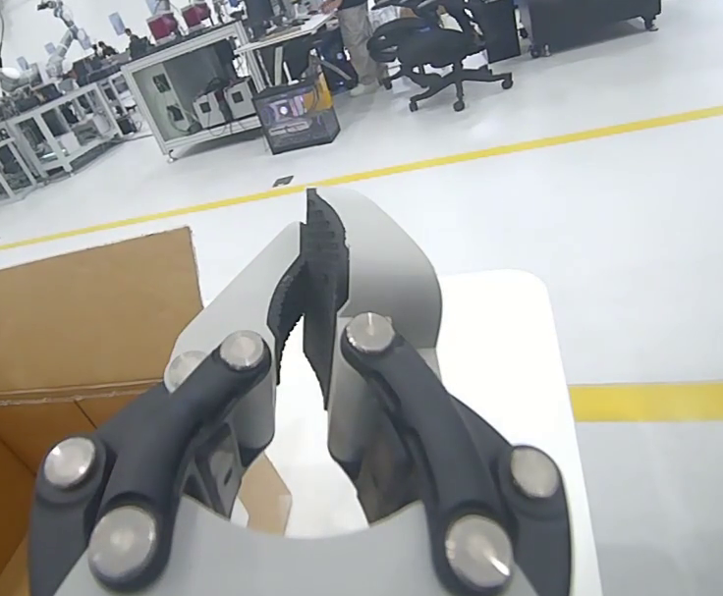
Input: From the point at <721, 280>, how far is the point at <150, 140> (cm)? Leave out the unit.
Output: 488
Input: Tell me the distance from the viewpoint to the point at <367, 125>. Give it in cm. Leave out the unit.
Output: 313
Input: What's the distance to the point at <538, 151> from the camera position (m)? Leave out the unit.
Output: 2.17
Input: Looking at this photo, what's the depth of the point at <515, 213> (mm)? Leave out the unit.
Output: 1848
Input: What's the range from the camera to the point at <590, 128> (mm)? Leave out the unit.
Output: 2214
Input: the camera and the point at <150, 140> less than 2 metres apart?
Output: no
